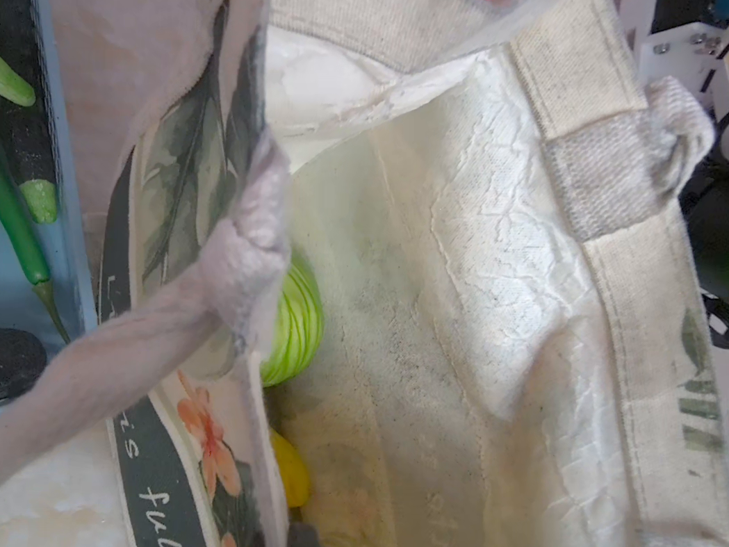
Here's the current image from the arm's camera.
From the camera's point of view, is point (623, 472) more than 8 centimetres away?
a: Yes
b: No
a
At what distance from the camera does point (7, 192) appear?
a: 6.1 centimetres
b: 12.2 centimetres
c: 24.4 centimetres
c
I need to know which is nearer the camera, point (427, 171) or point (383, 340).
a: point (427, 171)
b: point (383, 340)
a
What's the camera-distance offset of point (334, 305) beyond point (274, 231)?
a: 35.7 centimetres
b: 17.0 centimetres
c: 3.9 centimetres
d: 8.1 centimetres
b
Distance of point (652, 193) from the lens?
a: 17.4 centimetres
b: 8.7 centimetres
a
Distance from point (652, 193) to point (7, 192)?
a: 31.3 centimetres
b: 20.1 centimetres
a
